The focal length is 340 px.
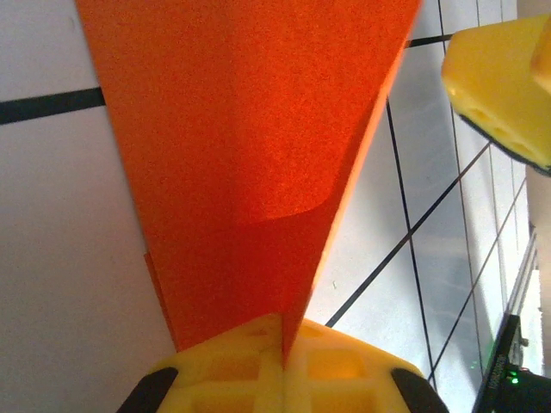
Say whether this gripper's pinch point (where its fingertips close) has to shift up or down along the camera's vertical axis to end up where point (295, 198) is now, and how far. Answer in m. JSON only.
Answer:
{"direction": "up", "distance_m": 0.038}

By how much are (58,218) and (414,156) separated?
0.599 ft

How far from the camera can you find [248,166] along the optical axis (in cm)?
10.2

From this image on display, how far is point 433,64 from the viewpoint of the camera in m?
0.22

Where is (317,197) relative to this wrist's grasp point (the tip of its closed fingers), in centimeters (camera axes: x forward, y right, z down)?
(2.9, 1.4, -3.8)

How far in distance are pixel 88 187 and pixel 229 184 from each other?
37mm

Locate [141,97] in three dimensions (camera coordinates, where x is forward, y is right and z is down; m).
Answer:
(0.081, -0.032, -0.026)

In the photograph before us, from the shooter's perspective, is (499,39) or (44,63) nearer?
(44,63)

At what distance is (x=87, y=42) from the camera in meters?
0.07

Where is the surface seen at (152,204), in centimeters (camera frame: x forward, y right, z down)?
(8.3, -3.0, -0.1)

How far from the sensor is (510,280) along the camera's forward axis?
400 mm

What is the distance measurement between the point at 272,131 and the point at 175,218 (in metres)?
0.04

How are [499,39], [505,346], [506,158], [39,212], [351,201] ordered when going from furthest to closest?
[506,158], [505,346], [351,201], [499,39], [39,212]

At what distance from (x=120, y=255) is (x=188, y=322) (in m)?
0.03

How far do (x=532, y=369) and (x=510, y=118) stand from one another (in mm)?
575

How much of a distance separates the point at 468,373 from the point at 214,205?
0.970ft

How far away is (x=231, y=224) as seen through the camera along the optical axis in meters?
0.10

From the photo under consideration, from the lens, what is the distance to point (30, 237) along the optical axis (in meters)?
0.07

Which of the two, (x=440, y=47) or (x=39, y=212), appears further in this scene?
(x=440, y=47)

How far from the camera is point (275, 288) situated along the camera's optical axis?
10.9cm

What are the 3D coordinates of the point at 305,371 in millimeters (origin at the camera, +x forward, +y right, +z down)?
(64, 6, 31)

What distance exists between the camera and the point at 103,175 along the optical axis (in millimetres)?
76

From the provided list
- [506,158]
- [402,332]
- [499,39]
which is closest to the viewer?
[499,39]

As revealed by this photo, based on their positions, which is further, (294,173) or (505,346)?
(505,346)

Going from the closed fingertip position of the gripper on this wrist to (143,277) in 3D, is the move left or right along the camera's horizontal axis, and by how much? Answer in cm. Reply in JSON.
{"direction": "left", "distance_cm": 3.3}

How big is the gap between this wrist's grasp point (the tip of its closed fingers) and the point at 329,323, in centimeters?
5.0

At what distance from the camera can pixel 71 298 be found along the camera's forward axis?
71 millimetres
